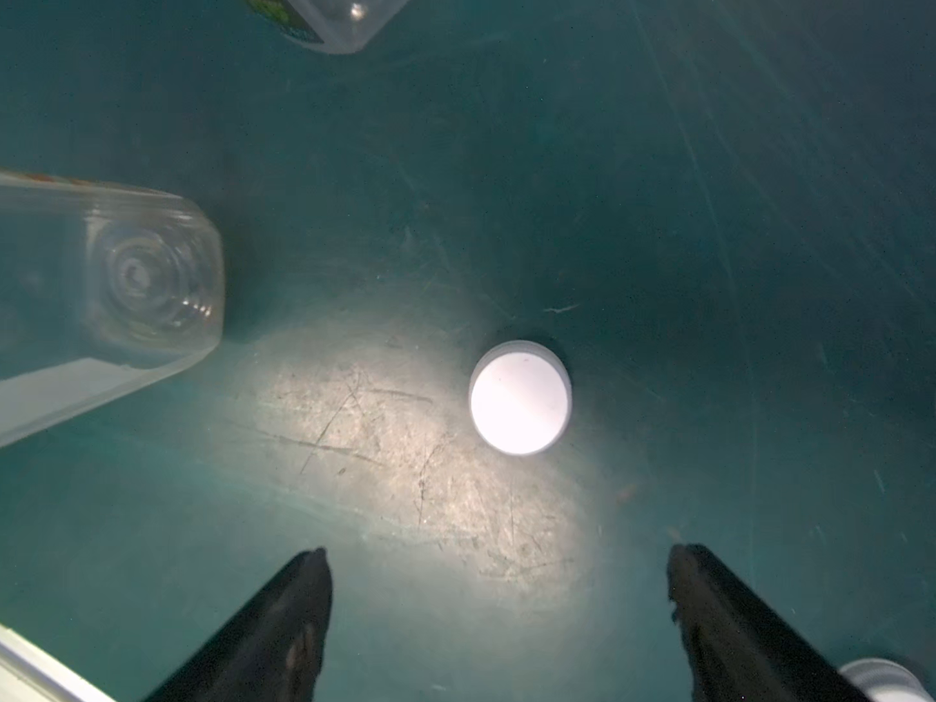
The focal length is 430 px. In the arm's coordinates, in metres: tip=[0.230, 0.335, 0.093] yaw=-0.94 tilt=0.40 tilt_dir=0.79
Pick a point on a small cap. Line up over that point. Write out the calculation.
Small cap: at (519, 383)
Where the gripper would land: (508, 450)
Gap right in the image ≈ 0.005 m
Gap up in the image ≈ 0.029 m
Image right, in the arm's axes = (cos(yaw), sin(yaw)) = (cos(-0.94), sin(-0.94)) = (0.590, -0.808)
Image up, in the arm's axes = (-sin(yaw), cos(yaw)) = (0.808, 0.590)
Move = gap right · image right + gap up · image up = 0.005 · (0.590, -0.808) + 0.029 · (0.808, 0.590) = (0.026, 0.013) m
Target = tip + move = (0.230, 0.335) + (0.026, 0.013) = (0.256, 0.348) m
Length of the move = √(0.026² + 0.013²) = 0.029 m
Lined up before the move (within 0.02 m)? 0.029 ≥ 0.02, so no
